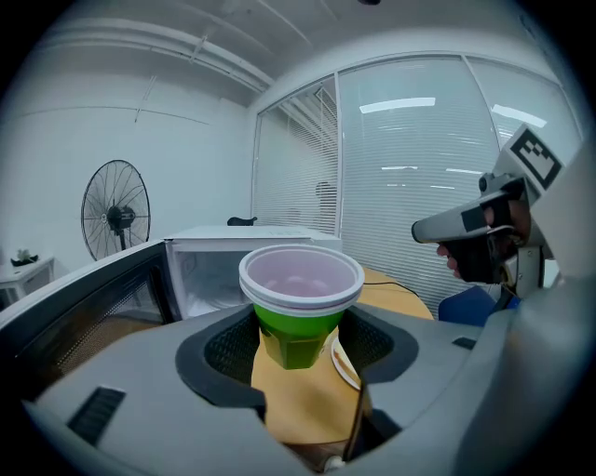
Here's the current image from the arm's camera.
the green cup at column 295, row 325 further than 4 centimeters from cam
Yes
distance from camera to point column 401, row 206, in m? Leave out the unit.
0.807
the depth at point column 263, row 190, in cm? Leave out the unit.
170.2
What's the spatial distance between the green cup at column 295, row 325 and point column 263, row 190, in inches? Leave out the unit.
70.9
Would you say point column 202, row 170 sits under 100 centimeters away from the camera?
No
